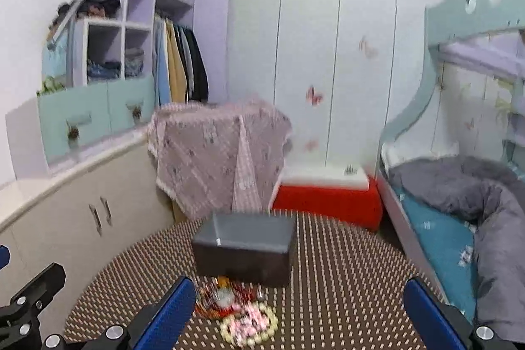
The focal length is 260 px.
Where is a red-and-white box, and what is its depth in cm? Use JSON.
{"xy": [328, 193], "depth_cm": 158.0}
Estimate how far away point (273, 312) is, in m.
0.32
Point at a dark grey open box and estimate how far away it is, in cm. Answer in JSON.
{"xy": [244, 249], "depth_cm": 33.3}
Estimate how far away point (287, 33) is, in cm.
145.4
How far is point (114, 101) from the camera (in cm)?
85.0
